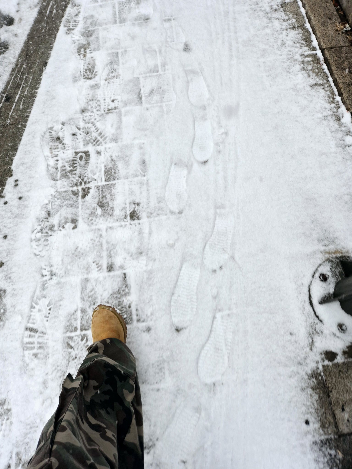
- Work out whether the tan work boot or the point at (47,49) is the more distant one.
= point at (47,49)
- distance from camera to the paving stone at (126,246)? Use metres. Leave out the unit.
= 1.40
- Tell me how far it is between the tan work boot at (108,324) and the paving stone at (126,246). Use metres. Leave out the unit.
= 0.31
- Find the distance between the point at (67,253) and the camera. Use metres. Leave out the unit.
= 1.41
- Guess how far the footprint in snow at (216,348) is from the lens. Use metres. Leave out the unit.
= 1.25
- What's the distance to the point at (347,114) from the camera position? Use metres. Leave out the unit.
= 1.47
